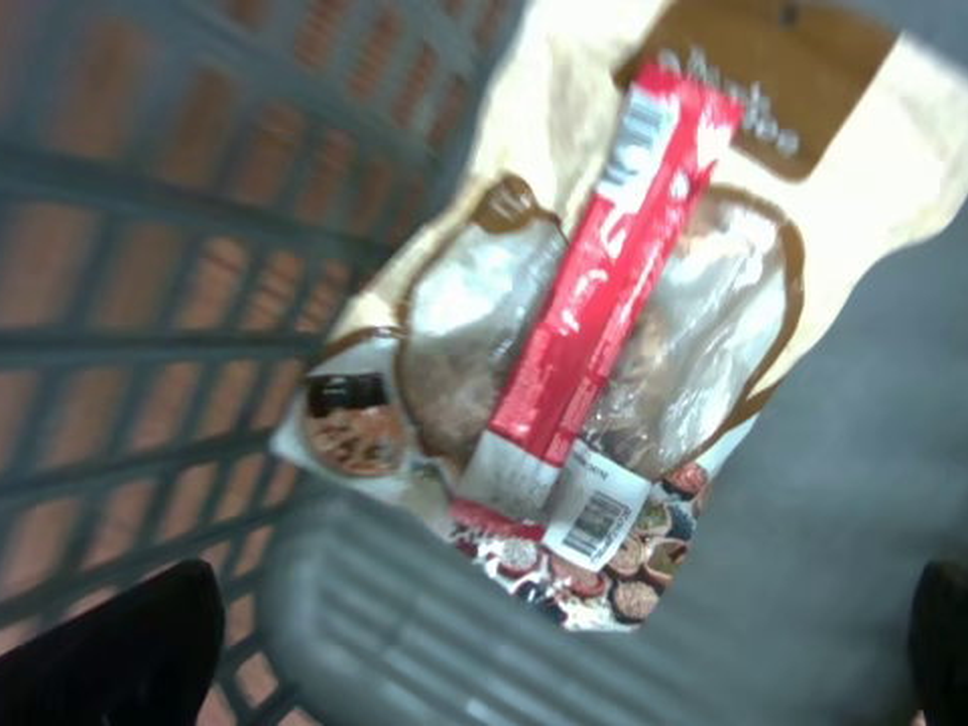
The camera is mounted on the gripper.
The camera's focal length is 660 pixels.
Q: How much do the fingers need to go left or right to get in line with the thin red plastic stick packet at (680, 119) (cm)? Round it. Format: JSON Positive means right.
A: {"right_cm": 4}
Q: Relative to the claw's center line in the wrist camera, how far up or down is the thin red plastic stick packet at (680, 119) (cm)? Round it. Format: JSON Use signs: + is up.
A: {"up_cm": 5}
Q: Left or right: where is the barcode at (603, 515) relative to the jaws? Format: JSON
A: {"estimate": "right"}
Q: How far is it, along the gripper's heading, from the fingertips to the thin red plastic stick packet at (680, 119) (cm)? Round it. Format: JSON
A: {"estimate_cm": 14}
Q: What's the remaining forward stroke to the barcode at (603, 515) (cm)? Round it. Format: JSON
A: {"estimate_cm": 11}
